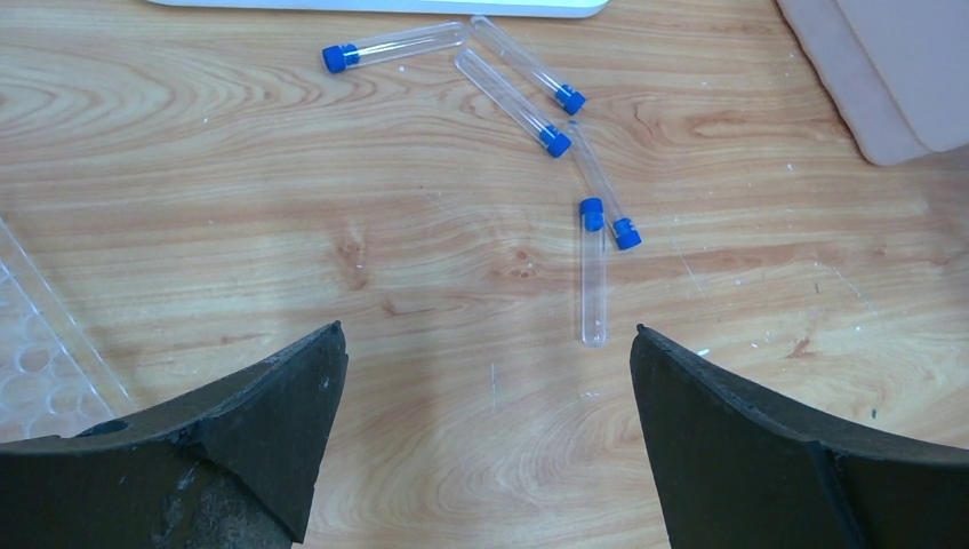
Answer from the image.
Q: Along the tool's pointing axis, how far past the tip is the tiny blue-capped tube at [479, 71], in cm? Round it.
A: 20cm or so.
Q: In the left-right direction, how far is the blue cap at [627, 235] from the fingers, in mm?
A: Probably 79mm right.
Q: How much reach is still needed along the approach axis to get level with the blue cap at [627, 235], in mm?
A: Around 120mm forward.
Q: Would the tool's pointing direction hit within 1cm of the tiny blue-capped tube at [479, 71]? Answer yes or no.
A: no
